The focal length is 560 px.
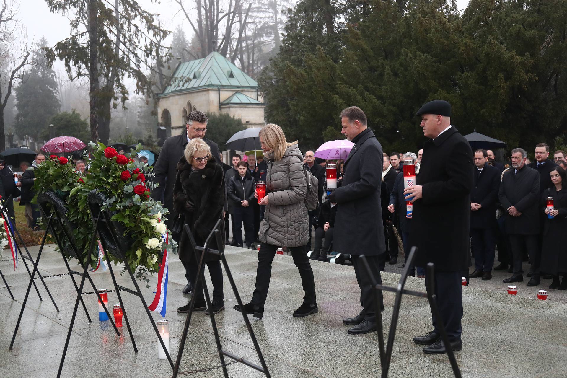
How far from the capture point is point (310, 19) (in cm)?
3066

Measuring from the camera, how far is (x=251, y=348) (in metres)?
4.75

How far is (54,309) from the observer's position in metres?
6.29

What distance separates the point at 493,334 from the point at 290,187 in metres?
2.27

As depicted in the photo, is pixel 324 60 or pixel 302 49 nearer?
pixel 324 60

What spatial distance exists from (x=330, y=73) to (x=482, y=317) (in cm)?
1652

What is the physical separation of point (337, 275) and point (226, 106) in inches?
1667

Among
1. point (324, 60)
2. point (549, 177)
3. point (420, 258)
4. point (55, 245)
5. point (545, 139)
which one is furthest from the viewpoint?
point (324, 60)

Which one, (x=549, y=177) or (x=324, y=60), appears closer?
(x=549, y=177)

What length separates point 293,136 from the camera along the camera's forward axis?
27.9 m

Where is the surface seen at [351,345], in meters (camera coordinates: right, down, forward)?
(0.58, 1.34, 4.76)

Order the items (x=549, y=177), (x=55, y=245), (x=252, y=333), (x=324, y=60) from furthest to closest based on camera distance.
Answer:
(x=324, y=60), (x=55, y=245), (x=549, y=177), (x=252, y=333)

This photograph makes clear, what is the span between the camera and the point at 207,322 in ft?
18.2

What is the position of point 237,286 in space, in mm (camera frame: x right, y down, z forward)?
(-605, 1275, 7309)

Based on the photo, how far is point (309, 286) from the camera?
5625mm

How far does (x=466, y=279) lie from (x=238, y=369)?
4.51 m

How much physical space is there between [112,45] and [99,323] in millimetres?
21228

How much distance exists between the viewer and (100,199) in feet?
14.1

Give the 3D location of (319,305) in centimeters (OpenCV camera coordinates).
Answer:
(40, 127, 609)

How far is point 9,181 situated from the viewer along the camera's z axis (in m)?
14.4

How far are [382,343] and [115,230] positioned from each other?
247 cm

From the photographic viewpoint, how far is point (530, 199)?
8.59m

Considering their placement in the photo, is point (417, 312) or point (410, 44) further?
point (410, 44)
